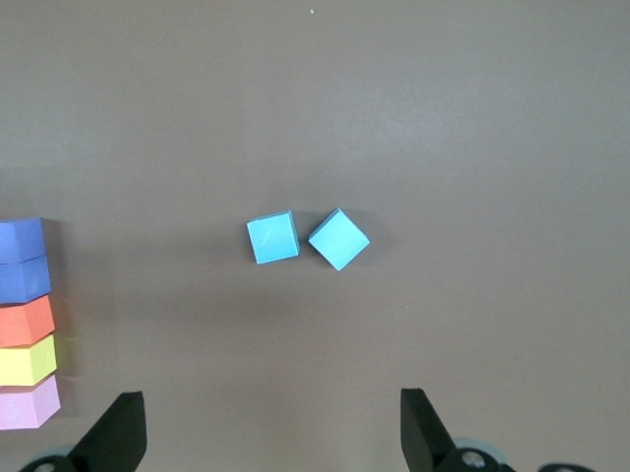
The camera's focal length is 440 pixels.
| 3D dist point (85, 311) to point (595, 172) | 80.3 cm |
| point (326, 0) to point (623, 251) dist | 56.1 cm |
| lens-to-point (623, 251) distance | 64.4 cm |
